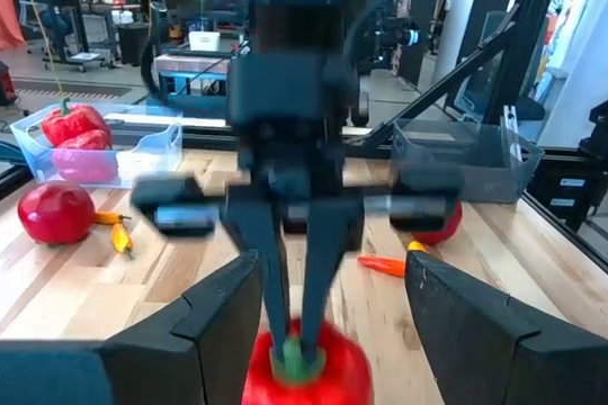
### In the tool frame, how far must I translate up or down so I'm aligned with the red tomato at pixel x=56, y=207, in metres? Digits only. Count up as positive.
-0.070

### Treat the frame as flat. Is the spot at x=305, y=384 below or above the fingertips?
below

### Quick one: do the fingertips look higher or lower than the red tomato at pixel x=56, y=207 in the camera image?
lower

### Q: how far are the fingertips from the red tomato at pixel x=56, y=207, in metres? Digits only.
0.363

